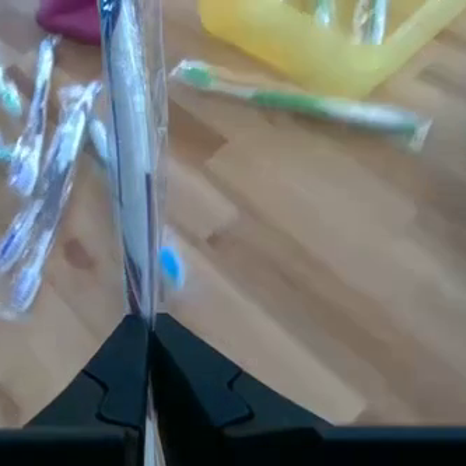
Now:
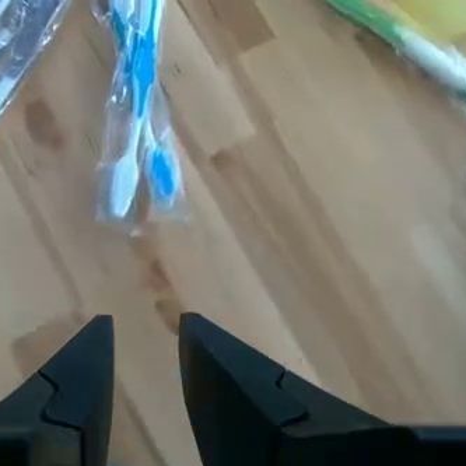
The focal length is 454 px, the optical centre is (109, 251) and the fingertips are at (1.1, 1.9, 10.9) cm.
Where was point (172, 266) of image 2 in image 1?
[196, 325]
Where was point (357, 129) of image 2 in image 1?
[316, 183]
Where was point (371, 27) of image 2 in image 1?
[297, 110]
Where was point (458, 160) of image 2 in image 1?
[409, 179]
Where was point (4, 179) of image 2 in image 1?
[59, 301]
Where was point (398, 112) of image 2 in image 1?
[345, 161]
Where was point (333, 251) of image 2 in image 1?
[327, 280]
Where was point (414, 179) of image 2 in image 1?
[377, 206]
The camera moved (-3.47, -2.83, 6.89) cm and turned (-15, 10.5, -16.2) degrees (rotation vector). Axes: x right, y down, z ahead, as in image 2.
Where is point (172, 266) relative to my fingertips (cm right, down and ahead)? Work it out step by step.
Match in image 1: (196, 325)
Lens distortion: small
Corrected for the turn = (196, 325) rotated by (15, -10.5, 16.2) degrees = (105, 216)
Shift in x = 105 - 172 = -67 px
Pixels from centre = 105 - 109 = -4 px
Depth = (focal length * move right - pixels from centre * move ahead) / shift = (454 * (-3.47) - (-4) * 6.89) / (-67) = (-1575.38 - (-27.56)) / (-67) = -1547.82 / (-67) = 23.1 cm
Right of the camera = (x - centre x) * depth / focal length = (172 - 109) * 23.1 / 454 = 3.2 cm
Down from the camera = (y - centre y) * depth / focal length = (266 - 251) * 23.1 / 454 = 0.8 cm
Offset = (right, down, depth) - fingertips = (3.2, 0.8, 23.1) - (1.1, 1.9, 10.9) = (2.1, -1.1, 12.2) cm
If I closed now, would that point be between the fingertips? no
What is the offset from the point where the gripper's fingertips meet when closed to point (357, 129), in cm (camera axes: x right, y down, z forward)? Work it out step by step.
Match in image 1: (316, 183)
Lens distortion: small
Corrected for the turn = (316, 183) rotated by (15, -10.5, 16.2) degrees = (259, 115)
Shift in x = 259 - 357 = -98 px
Pixels from centre = 259 - 109 = 150 px
Depth = (focal length * move right - pixels from centre * move ahead) / shift = (454 * (-3.47) - 150 * 6.89) / (-98) = (-1575.38 - 1033.5) / (-98) = -2608.88 / (-98) = 26.6 cm
Right of the camera ~ 14.7 cm
Down from the camera ~ -7.2 cm
Offset = (right, down, depth) - fingertips = (14.7, -7.2, 26.6) - (1.1, 1.9, 10.9) = (13.6, -9.1, 15.7) cm
If I closed now, would that point be between the fingertips? no
